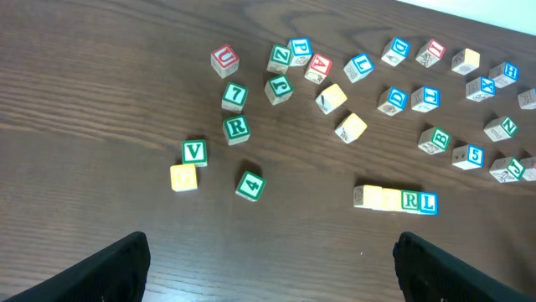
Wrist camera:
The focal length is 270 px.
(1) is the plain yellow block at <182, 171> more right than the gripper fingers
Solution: no
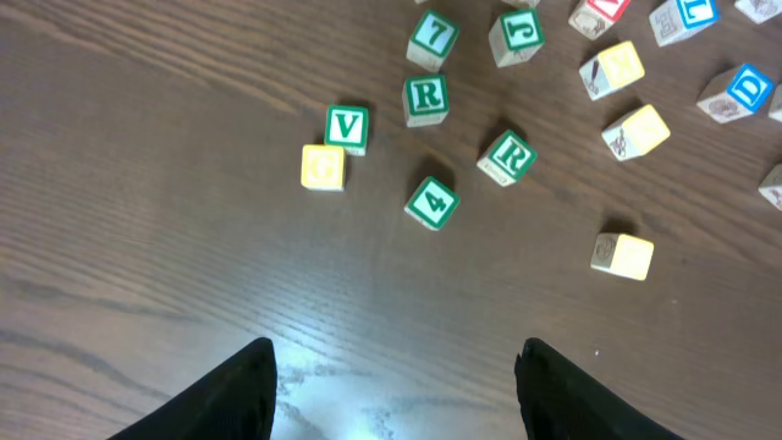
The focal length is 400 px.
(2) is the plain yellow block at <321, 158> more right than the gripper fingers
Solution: no
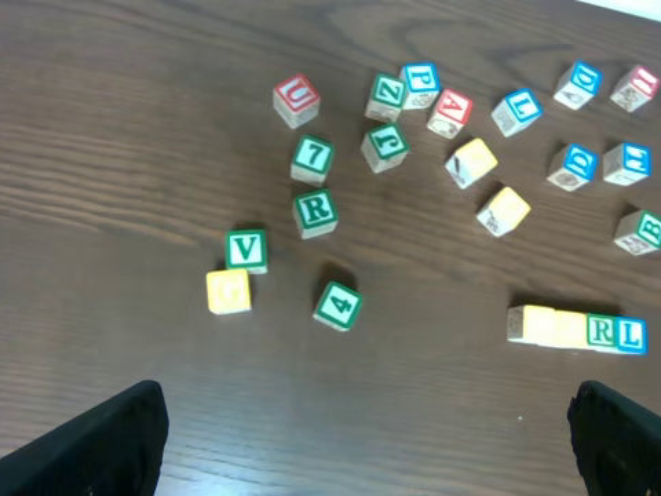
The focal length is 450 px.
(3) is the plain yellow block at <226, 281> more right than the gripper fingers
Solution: no
